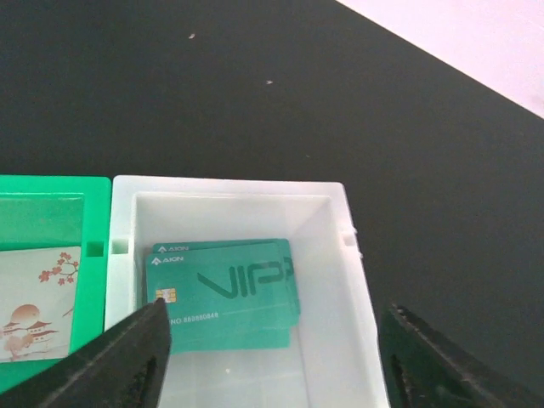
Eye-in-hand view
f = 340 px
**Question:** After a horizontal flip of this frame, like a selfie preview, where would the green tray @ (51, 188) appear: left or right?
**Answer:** right

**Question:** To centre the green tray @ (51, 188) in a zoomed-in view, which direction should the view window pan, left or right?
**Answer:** left

